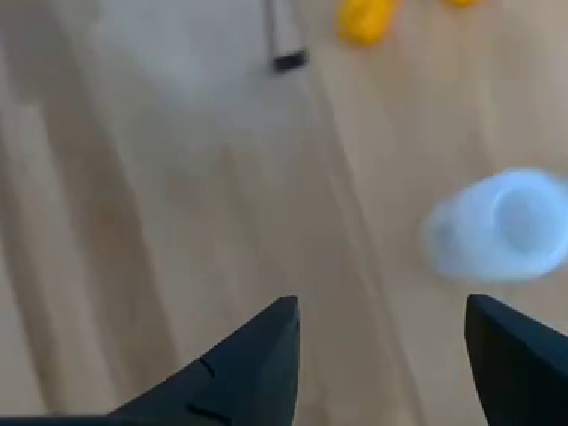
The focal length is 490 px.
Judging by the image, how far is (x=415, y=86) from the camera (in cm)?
20.1

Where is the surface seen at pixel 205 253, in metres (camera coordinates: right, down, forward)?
(-0.051, 0.028, 0.337)

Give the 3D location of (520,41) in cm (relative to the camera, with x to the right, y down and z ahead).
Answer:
(10.3, -7.5, 20.3)

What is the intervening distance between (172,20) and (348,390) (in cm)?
28.6

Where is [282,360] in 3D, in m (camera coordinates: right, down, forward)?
(0.000, 0.026, 0.084)

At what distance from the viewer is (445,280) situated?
19.0cm

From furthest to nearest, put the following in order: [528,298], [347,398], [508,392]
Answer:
[347,398] → [528,298] → [508,392]

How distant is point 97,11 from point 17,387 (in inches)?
10.08

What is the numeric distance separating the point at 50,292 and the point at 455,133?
0.273 m

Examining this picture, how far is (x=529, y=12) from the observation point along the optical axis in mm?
205

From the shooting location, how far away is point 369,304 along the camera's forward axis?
0.332 meters

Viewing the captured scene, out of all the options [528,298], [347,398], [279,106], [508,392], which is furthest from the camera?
[279,106]

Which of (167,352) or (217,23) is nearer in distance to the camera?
(167,352)

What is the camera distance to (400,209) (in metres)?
0.193

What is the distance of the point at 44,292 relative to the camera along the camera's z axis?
1.093 ft

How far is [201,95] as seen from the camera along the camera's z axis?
352mm

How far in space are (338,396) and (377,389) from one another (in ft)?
0.090

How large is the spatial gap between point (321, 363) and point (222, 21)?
0.820 feet

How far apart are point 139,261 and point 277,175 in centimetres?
10.9

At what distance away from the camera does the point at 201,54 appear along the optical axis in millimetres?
356

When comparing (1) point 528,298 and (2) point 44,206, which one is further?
(2) point 44,206

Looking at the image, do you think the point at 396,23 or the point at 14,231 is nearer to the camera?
the point at 396,23

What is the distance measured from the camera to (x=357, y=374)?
1.067 ft
